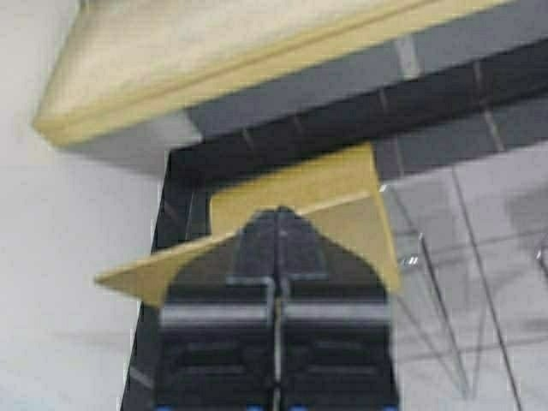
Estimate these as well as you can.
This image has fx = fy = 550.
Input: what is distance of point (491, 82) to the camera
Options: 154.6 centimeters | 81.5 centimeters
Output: 154.6 centimeters
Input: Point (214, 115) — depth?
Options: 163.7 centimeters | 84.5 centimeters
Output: 163.7 centimeters
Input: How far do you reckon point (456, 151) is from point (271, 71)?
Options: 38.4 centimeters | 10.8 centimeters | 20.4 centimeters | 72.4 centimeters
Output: 72.4 centimeters
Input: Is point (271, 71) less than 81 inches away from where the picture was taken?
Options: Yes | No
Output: Yes
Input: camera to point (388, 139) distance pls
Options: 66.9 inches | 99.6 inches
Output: 66.9 inches
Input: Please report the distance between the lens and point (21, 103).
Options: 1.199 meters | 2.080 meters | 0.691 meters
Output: 1.199 meters
